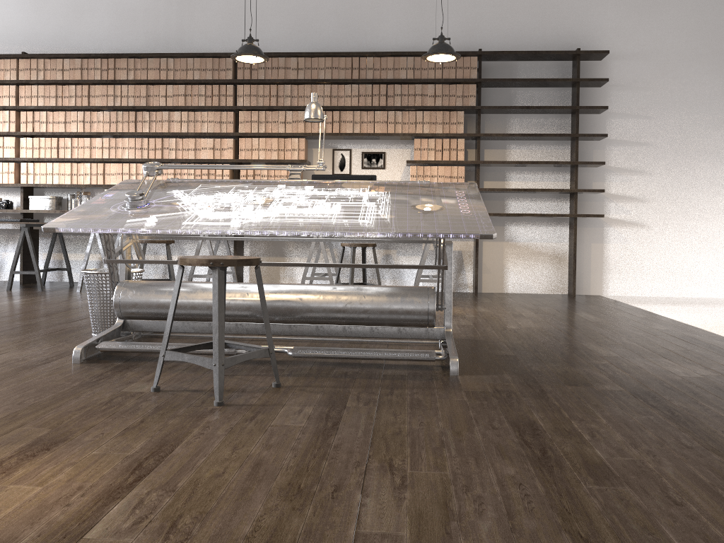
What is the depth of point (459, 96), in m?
6.33
